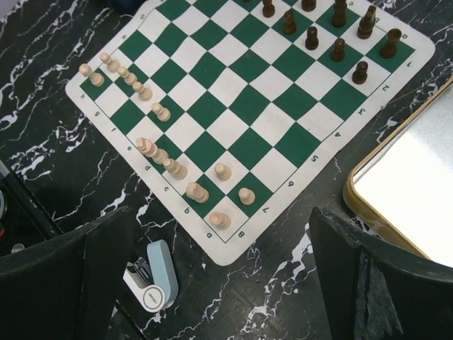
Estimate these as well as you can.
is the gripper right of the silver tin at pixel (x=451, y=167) No.
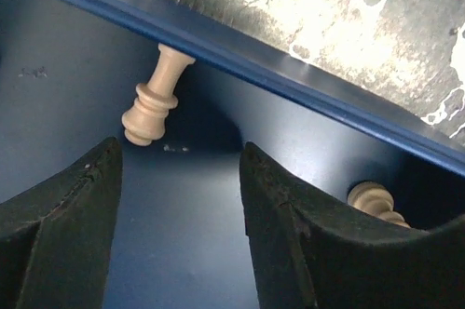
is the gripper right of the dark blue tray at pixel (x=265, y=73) No.
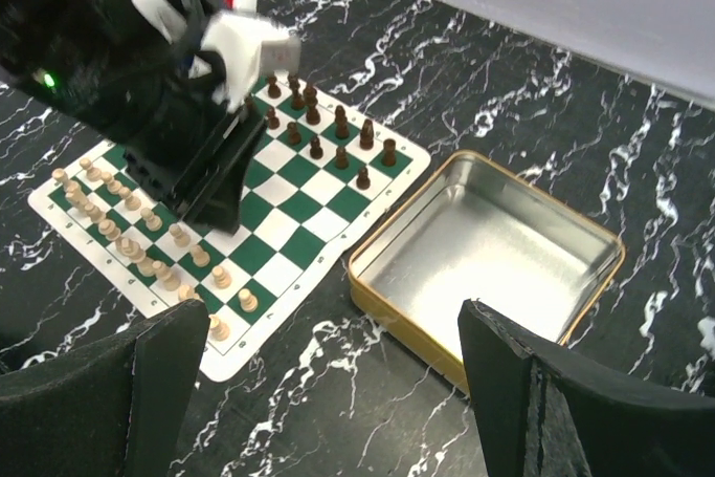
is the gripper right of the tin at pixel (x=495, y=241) No.
